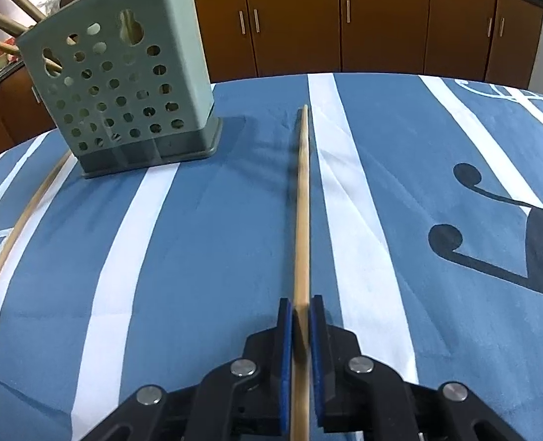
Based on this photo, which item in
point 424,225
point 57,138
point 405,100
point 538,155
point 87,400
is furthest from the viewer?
point 57,138

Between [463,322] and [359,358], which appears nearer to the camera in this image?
[359,358]

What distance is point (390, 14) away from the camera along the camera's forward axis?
3.296ft

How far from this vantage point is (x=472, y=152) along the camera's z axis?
19.1cm

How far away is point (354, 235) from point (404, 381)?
9.3cm

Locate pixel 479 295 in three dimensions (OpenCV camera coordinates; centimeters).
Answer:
(9.8, 3.5, 11.6)

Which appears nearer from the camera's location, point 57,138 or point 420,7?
point 57,138

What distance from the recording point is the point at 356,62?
119.2 centimetres

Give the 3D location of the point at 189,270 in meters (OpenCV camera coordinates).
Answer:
(-0.042, 0.025, 0.150)

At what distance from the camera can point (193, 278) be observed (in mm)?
147

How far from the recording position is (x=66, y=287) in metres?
0.153

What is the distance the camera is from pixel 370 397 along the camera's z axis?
0.063m

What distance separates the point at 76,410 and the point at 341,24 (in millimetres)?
1374

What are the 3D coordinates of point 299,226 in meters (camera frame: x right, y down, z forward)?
(0.014, 0.003, 0.156)

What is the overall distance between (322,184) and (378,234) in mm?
49

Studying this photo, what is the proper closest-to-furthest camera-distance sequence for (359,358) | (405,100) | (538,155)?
(359,358) < (538,155) < (405,100)

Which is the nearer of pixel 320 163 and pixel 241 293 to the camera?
pixel 241 293

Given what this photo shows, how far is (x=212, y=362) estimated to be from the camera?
0.116m

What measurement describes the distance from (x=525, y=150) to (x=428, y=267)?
0.174 metres

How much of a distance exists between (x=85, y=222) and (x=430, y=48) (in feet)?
4.869

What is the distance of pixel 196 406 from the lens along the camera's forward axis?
0.062m

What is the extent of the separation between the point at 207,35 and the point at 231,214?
47.74 inches

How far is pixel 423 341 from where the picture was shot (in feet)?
0.355
